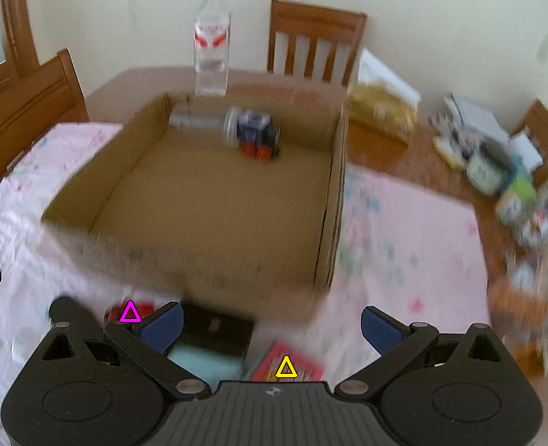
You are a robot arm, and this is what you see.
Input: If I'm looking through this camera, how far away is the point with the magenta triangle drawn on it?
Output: approximately 195 mm
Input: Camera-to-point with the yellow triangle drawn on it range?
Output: approximately 195 mm
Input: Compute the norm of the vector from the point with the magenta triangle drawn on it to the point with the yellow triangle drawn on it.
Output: approximately 133 mm
